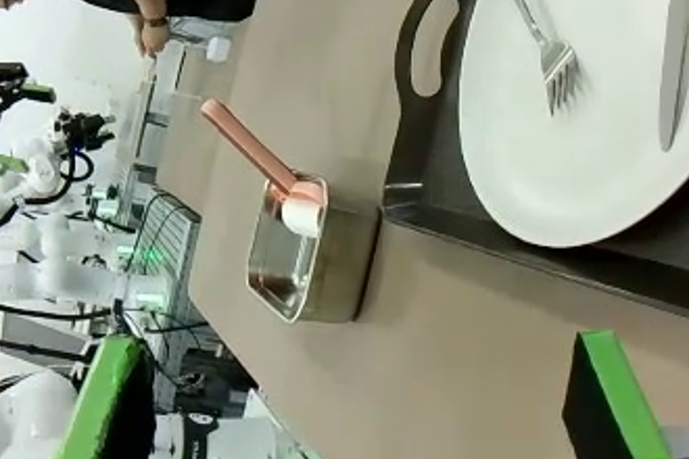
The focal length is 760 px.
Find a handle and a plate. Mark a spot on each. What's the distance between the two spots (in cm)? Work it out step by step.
Handle: pixel (264, 159), depth ≈ 67.5 cm
Plate: pixel (571, 178), depth ≈ 41.6 cm
Gap in the image plane ≈ 21.0 cm
Depth gap = 67.5 - 41.6 = 25.9 cm
Distance = √(gap in the image plane² + depth gap²) = √(21.0² + 25.9²) = 33.3 cm
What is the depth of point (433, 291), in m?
0.544
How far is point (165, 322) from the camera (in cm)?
211.0
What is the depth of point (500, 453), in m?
0.428
